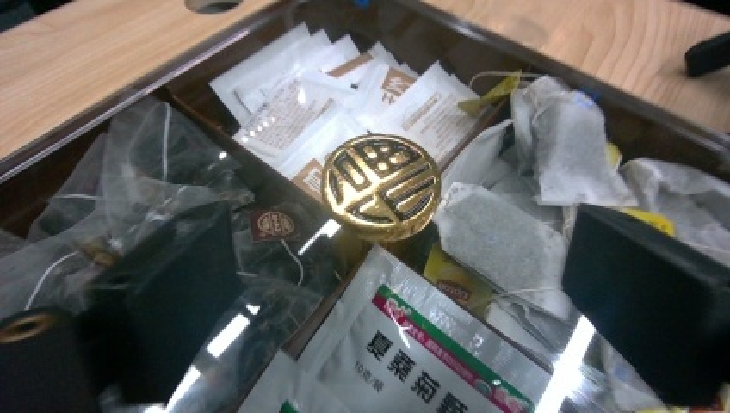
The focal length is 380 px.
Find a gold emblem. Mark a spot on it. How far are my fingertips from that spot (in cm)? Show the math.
Where the fingertips would meet: pixel (396, 231), depth ≈ 11.4 cm
Gold emblem: pixel (381, 176), depth ≈ 10.2 cm
Ahead = object depth − fingertip depth = 10.2 − 11.4 = -1.2 cm
Right of the fingertips ≈ -0.5 cm
Down from the fingertips ≈ -1.6 cm
Distance = √(ahead² + right² + down²) = √((-1.2)² + (-0.5)² + (-1.6)²) = 2.1 cm
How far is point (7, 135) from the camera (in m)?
0.231
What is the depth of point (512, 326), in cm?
13.1
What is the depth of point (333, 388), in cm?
11.7
